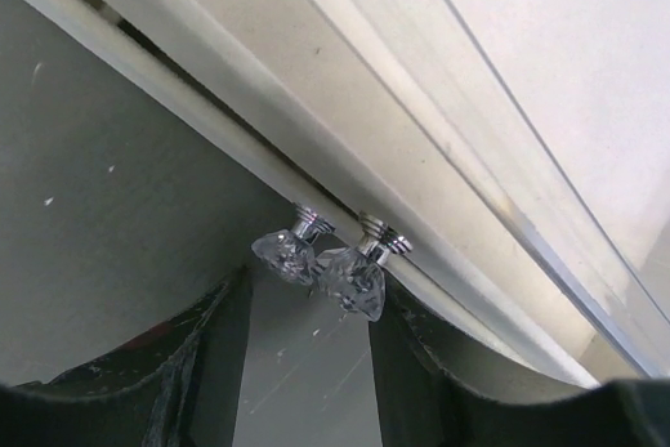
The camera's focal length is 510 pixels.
Operator: How far to the left or right of where the gripper is pointing is the crystal knob at (287, 253), in inches?
Robot: Left by 0.2 inches
